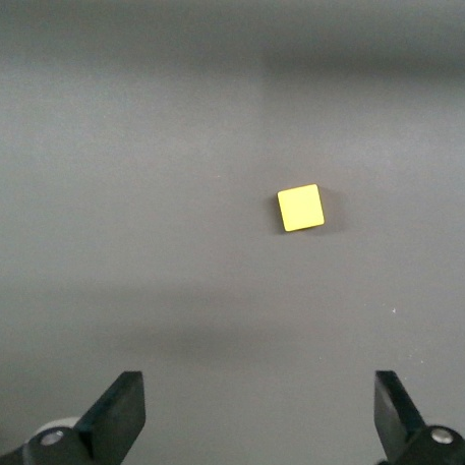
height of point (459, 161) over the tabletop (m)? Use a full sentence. Measured up from the tabletop, point (459, 161) is at 0.000m.
